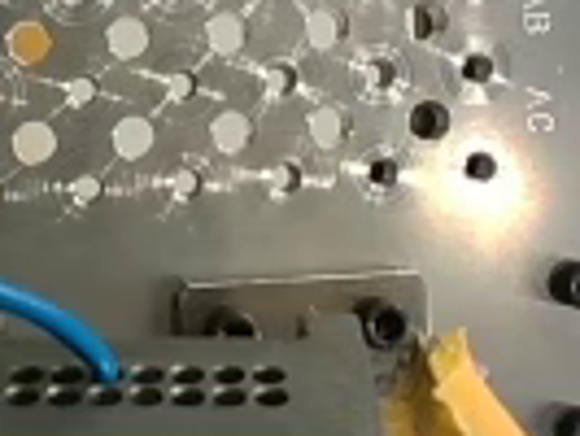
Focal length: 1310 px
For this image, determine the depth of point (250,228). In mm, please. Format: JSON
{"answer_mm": 266}
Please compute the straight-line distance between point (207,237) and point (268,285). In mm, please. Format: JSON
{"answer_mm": 16}
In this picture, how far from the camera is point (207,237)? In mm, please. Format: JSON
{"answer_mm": 265}
